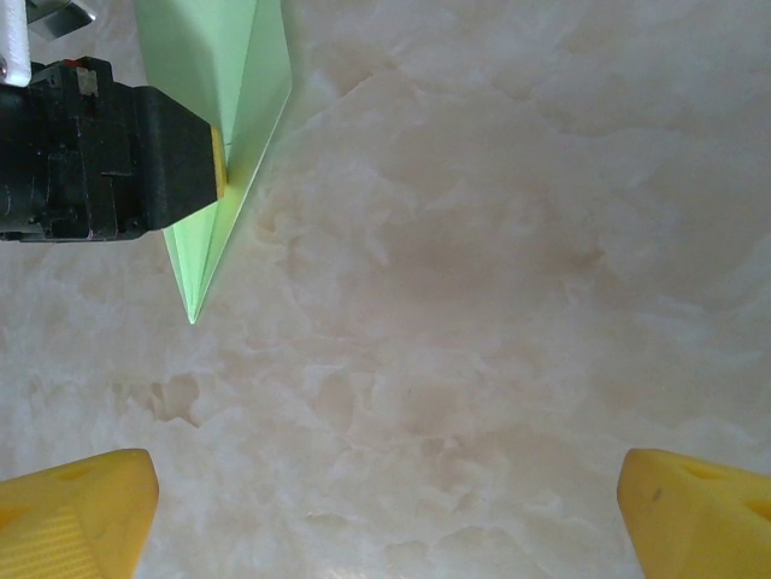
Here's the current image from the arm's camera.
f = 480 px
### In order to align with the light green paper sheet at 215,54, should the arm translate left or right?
left

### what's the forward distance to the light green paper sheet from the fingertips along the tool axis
22.6 cm

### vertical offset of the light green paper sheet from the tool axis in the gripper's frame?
up: 7.9 cm

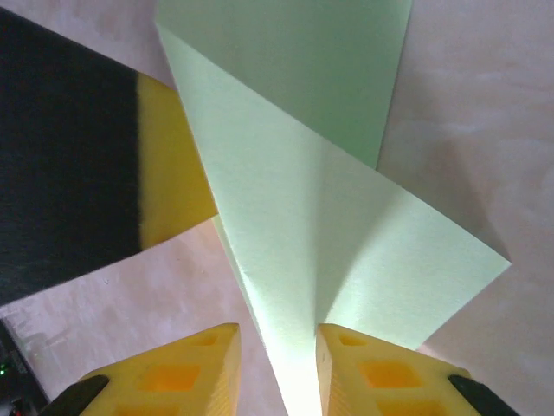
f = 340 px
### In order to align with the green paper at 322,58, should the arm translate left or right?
right

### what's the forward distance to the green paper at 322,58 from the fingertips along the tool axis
4.4 cm

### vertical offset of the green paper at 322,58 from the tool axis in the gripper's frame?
up: 6.9 cm

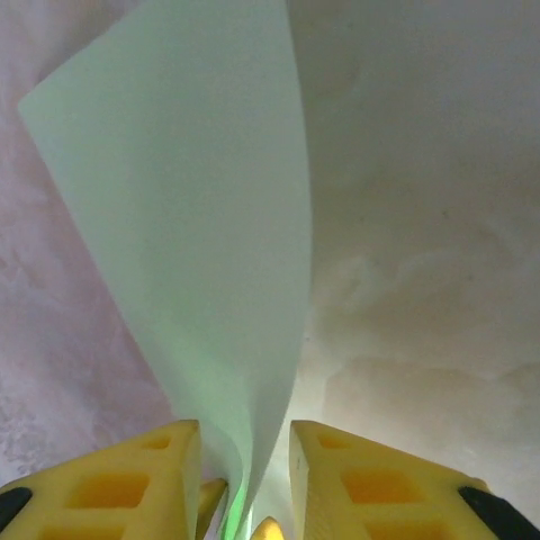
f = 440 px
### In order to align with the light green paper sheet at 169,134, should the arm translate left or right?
left

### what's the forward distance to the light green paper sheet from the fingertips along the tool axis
3.1 cm

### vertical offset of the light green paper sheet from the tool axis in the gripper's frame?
up: 5.8 cm

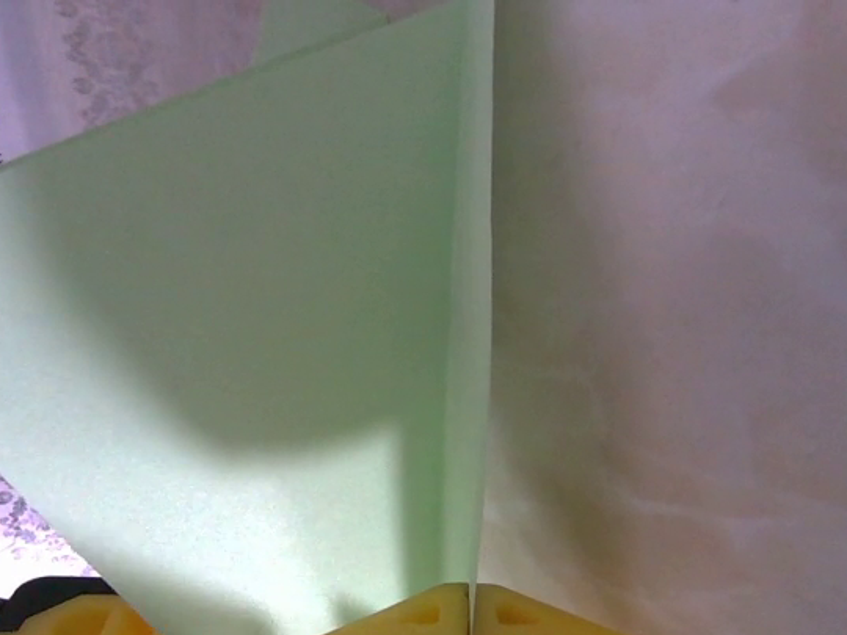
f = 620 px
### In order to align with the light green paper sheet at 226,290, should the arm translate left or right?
left

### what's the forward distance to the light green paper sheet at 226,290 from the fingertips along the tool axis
1.6 cm

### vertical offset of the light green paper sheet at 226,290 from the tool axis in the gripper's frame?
up: 4.6 cm

